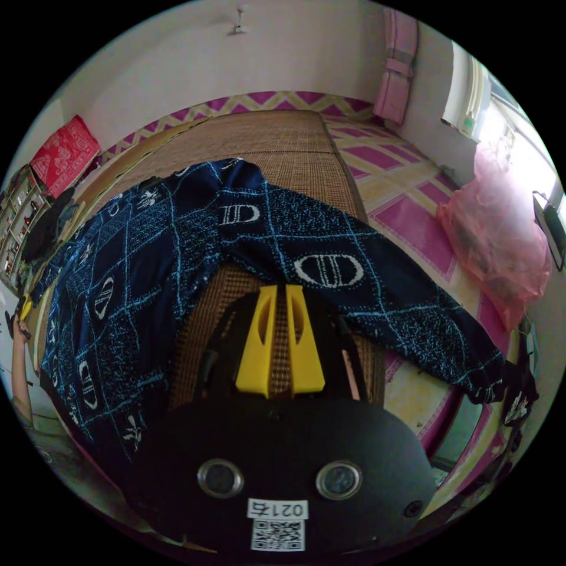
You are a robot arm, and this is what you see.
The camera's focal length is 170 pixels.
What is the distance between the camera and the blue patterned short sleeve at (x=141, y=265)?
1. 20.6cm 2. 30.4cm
1
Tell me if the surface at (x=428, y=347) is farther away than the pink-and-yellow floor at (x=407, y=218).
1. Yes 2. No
2
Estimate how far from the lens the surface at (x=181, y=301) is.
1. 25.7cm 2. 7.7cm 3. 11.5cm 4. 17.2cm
4
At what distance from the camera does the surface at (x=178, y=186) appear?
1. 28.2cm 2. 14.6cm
1
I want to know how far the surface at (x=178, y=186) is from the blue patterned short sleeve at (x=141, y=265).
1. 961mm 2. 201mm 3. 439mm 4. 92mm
2
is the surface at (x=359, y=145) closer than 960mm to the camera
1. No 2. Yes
2
